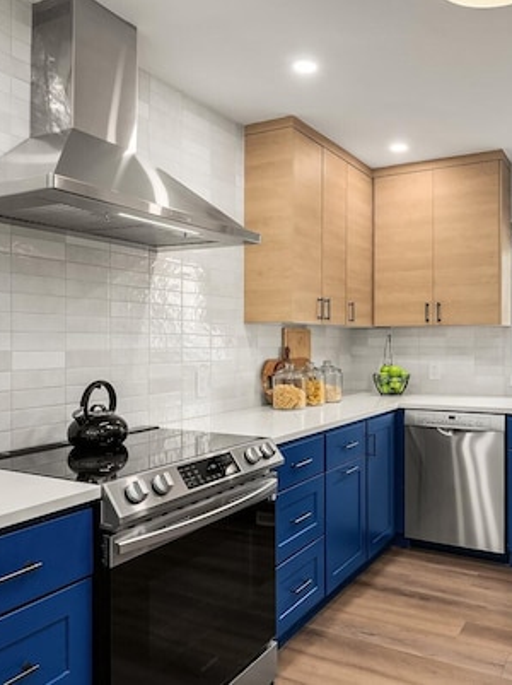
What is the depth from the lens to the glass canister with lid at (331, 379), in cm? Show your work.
Edges: (330, 360), (335, 403)
Physical size across the line of sight ≈ 27.3 cm
Size in pixels = √((335 - 330)² + (403 - 360)²) = 43 px
Focal length ≈ 600 px
Depth = focal length × physical size / size in pixels = 600 × 27.3 / 43 = 380.9 cm
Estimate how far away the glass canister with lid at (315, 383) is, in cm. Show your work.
Edges: (311, 361), (314, 406)
Physical size across the line of sight ≈ 27.0 cm
Size in pixels = √((314 - 311)² + (406 - 361)²) = 45 px
Depth = focal length × physical size / size in pixels = 600 × 27.0 / 45 = 360.0 cm
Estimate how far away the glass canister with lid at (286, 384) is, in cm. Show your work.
Edges: (289, 363), (289, 410)
Physical size across the line of sight ≈ 26.3 cm
Size in pixels = 410 - 363 = 47 px
Depth = focal length × physical size / size in pixels = 600 × 26.3 / 47 = 335.7 cm
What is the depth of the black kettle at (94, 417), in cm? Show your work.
Edges: (97, 380), (97, 450)
Physical size across the line of sight ≈ 24.9 cm
Size in pixels = 450 - 380 = 70 px
Depth = focal length × physical size / size in pixels = 600 × 24.9 / 70 = 213.4 cm
